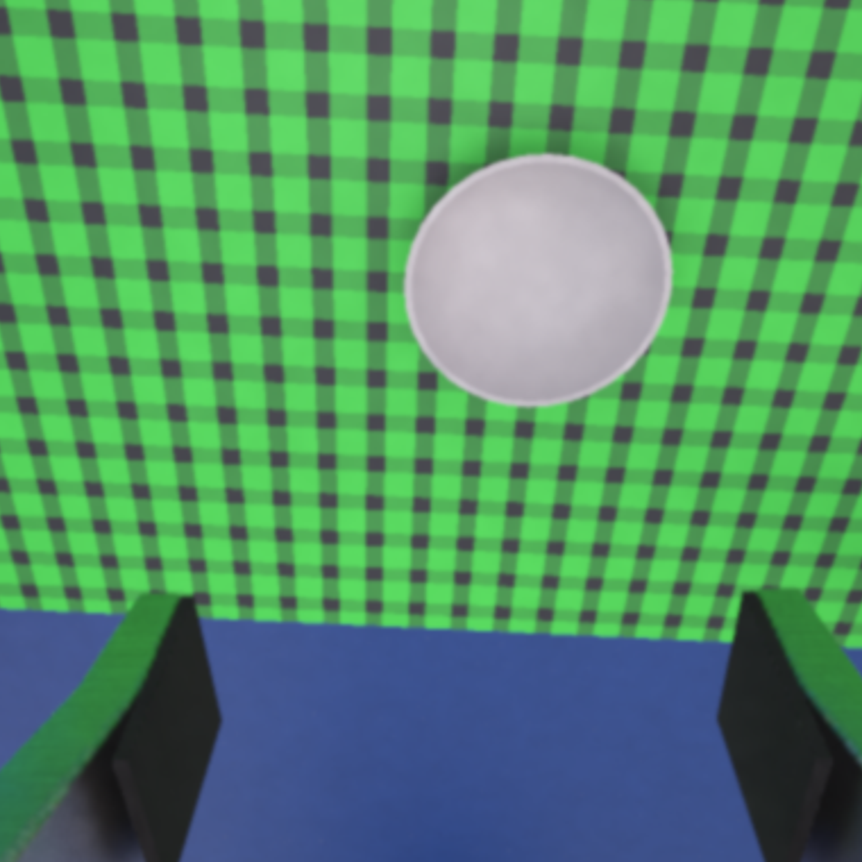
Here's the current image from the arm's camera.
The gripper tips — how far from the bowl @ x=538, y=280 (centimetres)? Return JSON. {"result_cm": 32.3}
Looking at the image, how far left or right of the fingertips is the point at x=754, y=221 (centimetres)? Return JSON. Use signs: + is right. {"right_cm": 14.1}
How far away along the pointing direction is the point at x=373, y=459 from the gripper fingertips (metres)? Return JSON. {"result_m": 0.322}
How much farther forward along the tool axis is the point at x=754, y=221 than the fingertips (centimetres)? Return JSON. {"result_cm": 31.9}
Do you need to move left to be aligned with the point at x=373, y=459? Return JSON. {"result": true}
